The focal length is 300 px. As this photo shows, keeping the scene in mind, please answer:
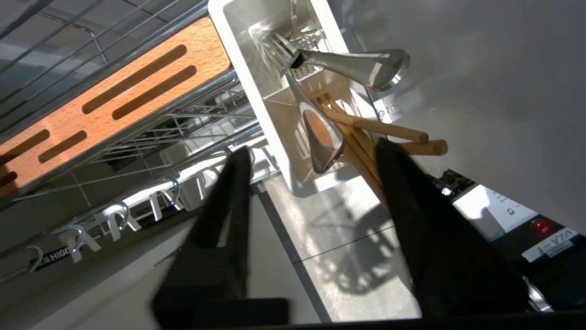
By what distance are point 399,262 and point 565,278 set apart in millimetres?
346

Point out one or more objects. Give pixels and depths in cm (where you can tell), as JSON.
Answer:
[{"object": "metal fork", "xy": [361, 68]}, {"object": "slotted wooden strip", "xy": [105, 101], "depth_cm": 26.1}, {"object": "white utensil cup", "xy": [274, 114]}]

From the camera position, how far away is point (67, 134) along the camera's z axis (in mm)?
271

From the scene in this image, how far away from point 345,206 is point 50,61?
2.097 feet

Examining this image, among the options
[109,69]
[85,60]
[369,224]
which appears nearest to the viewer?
[109,69]

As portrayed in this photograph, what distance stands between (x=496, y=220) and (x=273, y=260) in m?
0.449

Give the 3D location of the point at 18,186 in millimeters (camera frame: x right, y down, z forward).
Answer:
(-264, 16, 287)

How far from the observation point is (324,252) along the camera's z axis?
816 millimetres

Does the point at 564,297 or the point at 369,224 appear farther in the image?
the point at 369,224

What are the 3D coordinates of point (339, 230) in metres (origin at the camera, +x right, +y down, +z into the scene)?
(0.129, 0.160, 0.789)

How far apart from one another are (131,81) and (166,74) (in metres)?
0.034

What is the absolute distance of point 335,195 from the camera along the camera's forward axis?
0.773 m

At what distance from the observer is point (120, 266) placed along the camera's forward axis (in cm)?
34.5

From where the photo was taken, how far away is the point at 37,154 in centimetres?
28.0

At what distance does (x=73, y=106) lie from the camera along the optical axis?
0.873ft

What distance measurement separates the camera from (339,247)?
80.7 centimetres

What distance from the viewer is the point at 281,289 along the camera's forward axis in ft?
2.248

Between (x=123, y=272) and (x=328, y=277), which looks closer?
(x=123, y=272)
